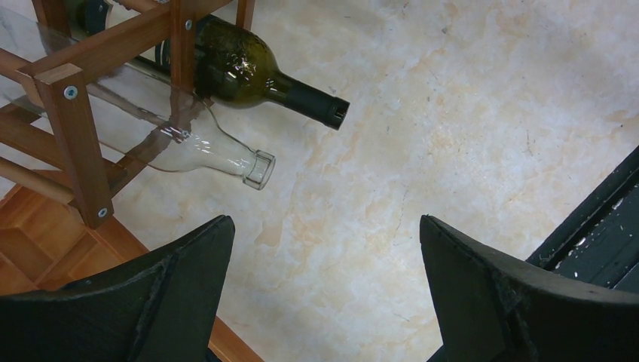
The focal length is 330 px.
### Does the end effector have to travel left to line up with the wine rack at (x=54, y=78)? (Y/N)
Y

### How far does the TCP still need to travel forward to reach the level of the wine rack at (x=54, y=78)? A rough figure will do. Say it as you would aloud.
six centimetres

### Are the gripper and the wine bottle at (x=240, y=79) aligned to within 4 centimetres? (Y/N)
N

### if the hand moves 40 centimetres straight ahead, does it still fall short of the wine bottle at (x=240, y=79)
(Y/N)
N

